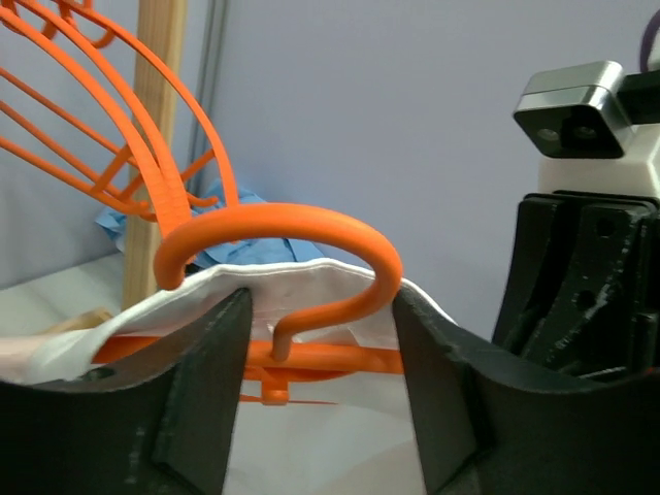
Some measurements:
As for point [639, 373] and point [458, 475], the farther away is point [639, 373].
The distance from the camera to point [19, 295] is 67.5 cm.
In camera coordinates, point [31, 206] has a depth of 66.0 cm.
The camera is separated from point [461, 194] by 65.7 cm.
